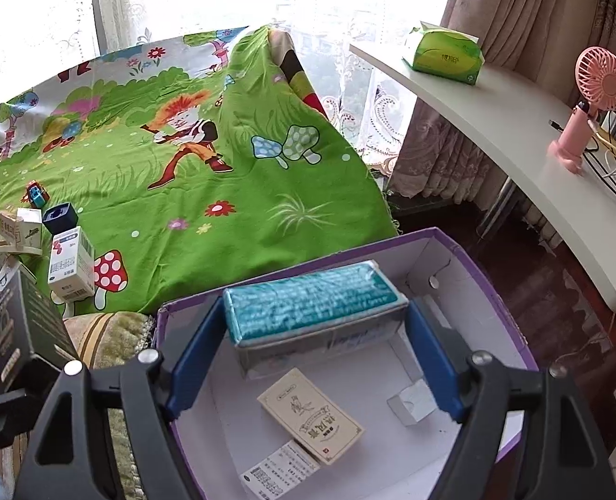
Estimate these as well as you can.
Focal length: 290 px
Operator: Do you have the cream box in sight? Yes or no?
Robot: yes
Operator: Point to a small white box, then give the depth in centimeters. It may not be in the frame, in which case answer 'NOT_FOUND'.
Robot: [411, 403], 26.2 centimetres
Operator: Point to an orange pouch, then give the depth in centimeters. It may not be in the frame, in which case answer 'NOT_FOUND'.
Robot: NOT_FOUND
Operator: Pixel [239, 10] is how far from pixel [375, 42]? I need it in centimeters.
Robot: roughly 37.2 centimetres
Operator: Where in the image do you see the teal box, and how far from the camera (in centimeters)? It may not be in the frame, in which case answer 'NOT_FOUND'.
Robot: [308, 305], 10.5 centimetres
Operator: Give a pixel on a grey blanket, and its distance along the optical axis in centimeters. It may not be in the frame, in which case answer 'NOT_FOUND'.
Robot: NOT_FOUND
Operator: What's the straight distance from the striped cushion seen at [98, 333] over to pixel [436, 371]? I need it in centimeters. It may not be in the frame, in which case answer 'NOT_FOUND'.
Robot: Best guess: 23.2 centimetres.
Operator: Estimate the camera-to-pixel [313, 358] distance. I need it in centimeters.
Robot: That's 11.0 centimetres.
